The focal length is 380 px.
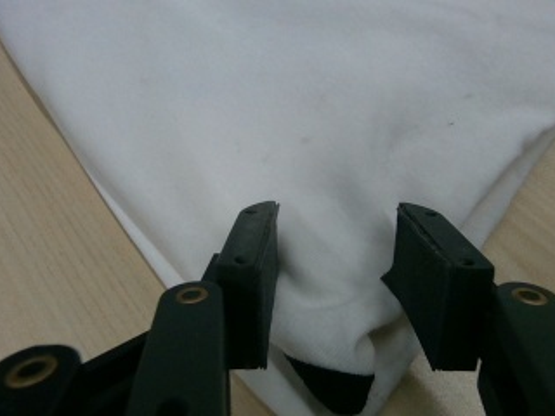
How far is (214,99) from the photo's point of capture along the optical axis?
135 millimetres

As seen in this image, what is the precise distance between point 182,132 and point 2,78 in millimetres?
84

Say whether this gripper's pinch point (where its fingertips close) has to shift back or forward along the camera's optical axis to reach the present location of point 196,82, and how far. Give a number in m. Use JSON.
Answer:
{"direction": "forward", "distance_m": 0.028}

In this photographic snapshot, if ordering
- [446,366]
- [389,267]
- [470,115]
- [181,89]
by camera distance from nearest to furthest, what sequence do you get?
[446,366], [389,267], [470,115], [181,89]

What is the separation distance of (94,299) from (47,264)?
2.0cm

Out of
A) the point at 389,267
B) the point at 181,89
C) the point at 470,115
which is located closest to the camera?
the point at 389,267

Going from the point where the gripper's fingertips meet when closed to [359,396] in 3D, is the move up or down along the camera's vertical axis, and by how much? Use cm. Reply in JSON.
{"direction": "down", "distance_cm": 3.2}

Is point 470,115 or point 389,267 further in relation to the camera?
point 470,115

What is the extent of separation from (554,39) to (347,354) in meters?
0.15

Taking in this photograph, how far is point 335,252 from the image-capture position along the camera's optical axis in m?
0.09

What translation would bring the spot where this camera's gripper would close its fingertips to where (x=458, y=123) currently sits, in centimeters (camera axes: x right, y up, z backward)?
(4.0, 3.4, 0.0)

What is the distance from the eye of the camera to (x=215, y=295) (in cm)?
6.6

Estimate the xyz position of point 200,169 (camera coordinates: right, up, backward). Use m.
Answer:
(-0.022, 0.011, -0.109)

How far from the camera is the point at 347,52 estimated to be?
13.9 cm

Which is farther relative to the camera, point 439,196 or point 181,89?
point 181,89

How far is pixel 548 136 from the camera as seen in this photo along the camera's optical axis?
0.12 meters

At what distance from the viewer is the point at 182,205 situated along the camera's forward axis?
10.5cm

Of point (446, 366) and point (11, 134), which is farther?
point (11, 134)

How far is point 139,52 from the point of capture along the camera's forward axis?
0.480ft

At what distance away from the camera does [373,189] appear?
0.330ft

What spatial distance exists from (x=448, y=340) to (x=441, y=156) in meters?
0.05

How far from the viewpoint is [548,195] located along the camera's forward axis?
0.12 m

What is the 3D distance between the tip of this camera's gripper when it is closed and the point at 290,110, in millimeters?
47

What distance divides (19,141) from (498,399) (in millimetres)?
160

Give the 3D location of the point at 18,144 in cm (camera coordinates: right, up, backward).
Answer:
(-9.1, 2.2, -13.8)

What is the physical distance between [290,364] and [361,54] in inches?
4.36

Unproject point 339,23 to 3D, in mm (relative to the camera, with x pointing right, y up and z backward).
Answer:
(25, 73, -148)
